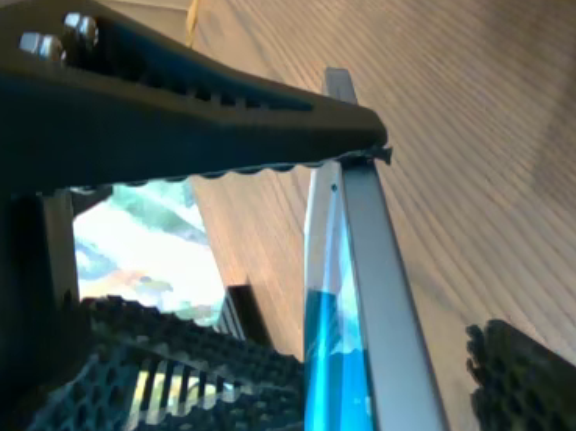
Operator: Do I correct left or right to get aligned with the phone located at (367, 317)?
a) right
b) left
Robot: a
